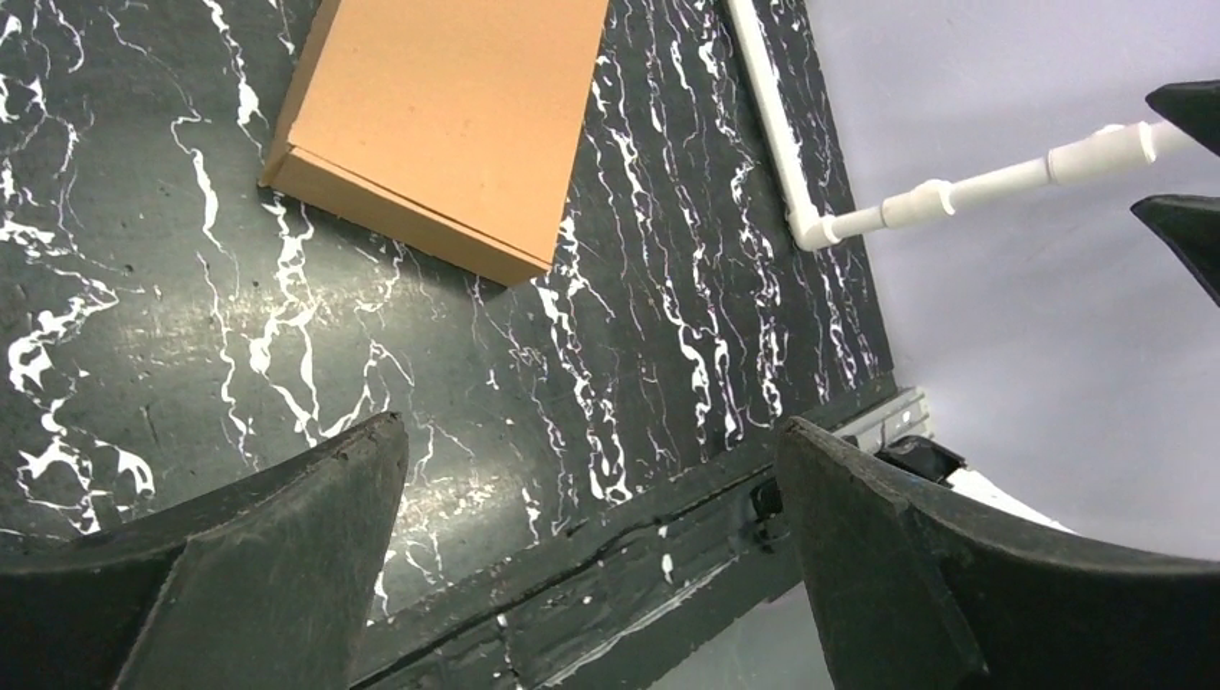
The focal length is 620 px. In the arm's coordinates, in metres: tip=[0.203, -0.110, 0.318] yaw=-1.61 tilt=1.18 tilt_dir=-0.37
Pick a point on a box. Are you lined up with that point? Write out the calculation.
Box: at (433, 111)
Where the gripper would land if lowered vertically: (291, 452)
Gap right in the image: about 0.052 m
Gap up in the image: about 0.220 m
Image right, in the arm's axes = (cos(yaw), sin(yaw)) = (cos(-1.61), sin(-1.61)) = (-0.039, -0.999)
Image up, in the arm's axes = (-sin(yaw), cos(yaw)) = (0.999, -0.039)
Move = gap right * image right + gap up * image up = 0.052 * (-0.039, -0.999) + 0.220 * (0.999, -0.039) = (0.218, -0.061) m
New position = tip + move = (0.203, -0.110) + (0.218, -0.061) = (0.421, -0.171) m
Length of the move = sqrt(0.218^2 + (-0.061)^2) = 0.226 m
Lined up (within 0.02 m)? 0.226 >= 0.02, so no
